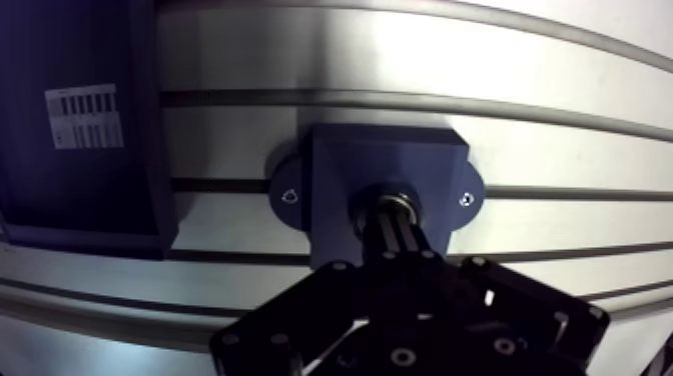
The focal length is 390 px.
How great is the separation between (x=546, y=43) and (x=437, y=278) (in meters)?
0.15

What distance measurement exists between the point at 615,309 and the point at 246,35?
379 mm

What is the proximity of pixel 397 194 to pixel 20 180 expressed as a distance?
231 mm

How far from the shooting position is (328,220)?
19.0 cm

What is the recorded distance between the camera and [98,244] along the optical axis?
0.19 m

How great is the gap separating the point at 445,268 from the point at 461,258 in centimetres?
12.1

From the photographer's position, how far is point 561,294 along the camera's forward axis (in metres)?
0.11

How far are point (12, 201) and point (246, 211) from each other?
159 mm

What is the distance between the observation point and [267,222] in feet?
0.72

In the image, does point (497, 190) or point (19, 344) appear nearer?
point (497, 190)

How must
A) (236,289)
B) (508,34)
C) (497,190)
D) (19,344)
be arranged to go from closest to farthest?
(508,34) < (497,190) < (236,289) < (19,344)

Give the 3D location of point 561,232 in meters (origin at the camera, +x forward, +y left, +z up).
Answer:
(0.227, -0.165, -0.028)

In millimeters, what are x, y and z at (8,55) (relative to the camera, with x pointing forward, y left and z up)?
(158, 182, 80)

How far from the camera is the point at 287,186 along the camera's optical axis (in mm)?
199

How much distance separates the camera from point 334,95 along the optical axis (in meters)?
0.19

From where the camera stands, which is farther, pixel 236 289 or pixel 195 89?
pixel 236 289

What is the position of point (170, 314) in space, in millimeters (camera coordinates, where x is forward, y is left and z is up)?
(258, 112, -91)

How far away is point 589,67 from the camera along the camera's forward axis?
0.571 feet

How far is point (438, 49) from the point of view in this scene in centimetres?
17.4

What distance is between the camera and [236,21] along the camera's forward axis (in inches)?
6.58

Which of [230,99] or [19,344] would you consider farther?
[19,344]

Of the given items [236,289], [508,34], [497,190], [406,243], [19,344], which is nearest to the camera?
[406,243]

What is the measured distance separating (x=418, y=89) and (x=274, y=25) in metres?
0.08
